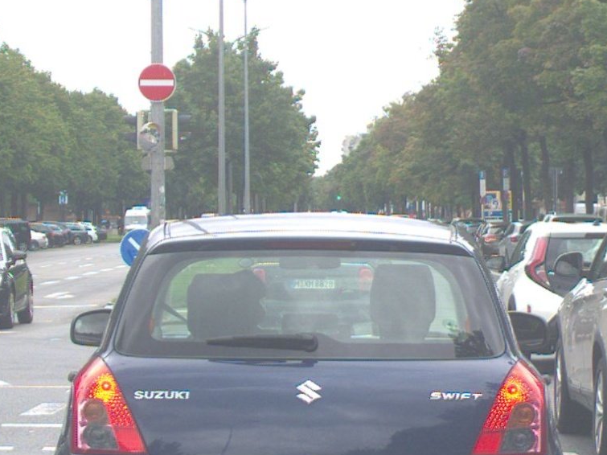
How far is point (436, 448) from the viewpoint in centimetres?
826

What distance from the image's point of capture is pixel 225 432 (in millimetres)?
8274

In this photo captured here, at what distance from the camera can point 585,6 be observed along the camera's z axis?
6981 cm

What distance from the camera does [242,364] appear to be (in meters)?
8.33

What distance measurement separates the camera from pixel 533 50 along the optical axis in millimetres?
76517

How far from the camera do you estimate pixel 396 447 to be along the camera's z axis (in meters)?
8.27

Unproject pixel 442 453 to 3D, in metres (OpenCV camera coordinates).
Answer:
(0.42, 0.67, 8.27)

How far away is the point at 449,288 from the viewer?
943cm

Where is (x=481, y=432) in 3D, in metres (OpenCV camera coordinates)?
(0.54, 0.62, 8.31)

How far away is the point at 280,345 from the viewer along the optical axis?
8796mm

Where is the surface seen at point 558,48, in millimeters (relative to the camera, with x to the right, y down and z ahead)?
(6166, -4311, 66790)

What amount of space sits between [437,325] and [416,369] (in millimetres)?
447

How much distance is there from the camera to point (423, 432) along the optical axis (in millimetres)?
8277
